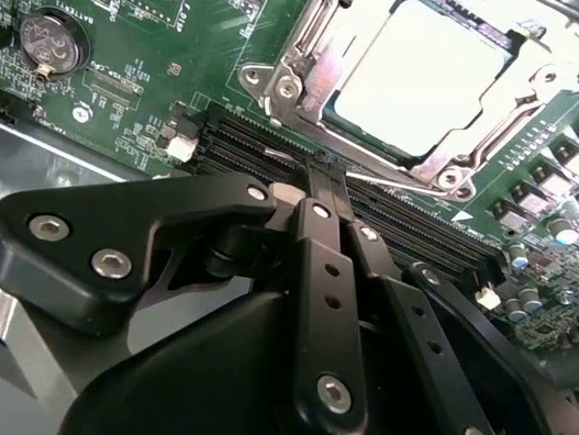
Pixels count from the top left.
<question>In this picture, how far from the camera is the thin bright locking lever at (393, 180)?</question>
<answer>172 mm</answer>
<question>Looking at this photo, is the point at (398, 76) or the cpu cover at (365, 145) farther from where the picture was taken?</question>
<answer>the cpu cover at (365, 145)</answer>
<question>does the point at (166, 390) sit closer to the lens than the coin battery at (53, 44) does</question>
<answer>yes</answer>
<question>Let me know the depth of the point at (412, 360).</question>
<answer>80 mm</answer>
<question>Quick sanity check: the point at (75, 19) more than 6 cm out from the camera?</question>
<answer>yes</answer>
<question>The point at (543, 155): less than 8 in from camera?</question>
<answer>yes</answer>
